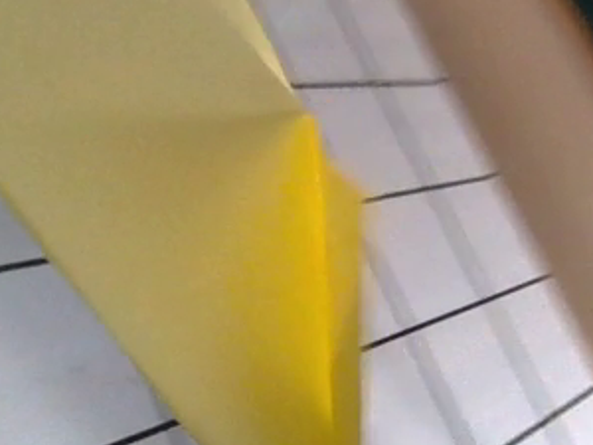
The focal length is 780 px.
**Question:** is the point at (291, 82) nearer to camera compared to the point at (240, 107)
**Answer:** no

**Question:** Tell me which of the point at (44, 428) and the point at (410, 95) sits nearer to the lens.
**Answer:** point at (44, 428)

**Question:** How far off is the point at (562, 331) from whoever took this picture? Answer in millimetres. Leave out the unit.
**Answer:** 649

**Question:** So how far away from us is the point at (388, 103) in this picture? Answer in millimetres. Leave out the unit.
**Answer:** 652

**Question:** Taking depth into account, what's the distance between the point at (562, 331) and the point at (291, 82)? Answer in millimetres. Leave out the unit.
**Answer:** 306

**Question:** What's the range from the camera to the point at (485, 295)? Answer in millimetres. Leave out the unit.
**Answer:** 609

